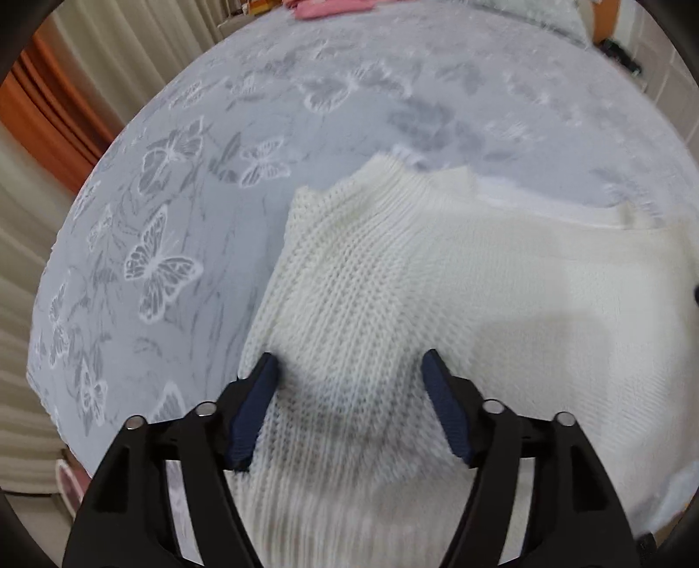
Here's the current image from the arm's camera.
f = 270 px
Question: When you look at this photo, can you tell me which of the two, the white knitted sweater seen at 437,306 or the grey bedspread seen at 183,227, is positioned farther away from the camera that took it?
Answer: The grey bedspread

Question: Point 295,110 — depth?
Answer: 25.9 cm

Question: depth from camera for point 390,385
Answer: 11.1 cm

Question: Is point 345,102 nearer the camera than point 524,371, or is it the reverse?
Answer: Point 524,371

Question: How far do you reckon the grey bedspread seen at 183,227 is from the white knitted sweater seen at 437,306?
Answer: 22.2 cm

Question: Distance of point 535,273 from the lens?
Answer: 13.7 cm

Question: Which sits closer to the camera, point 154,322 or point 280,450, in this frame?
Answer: Point 280,450

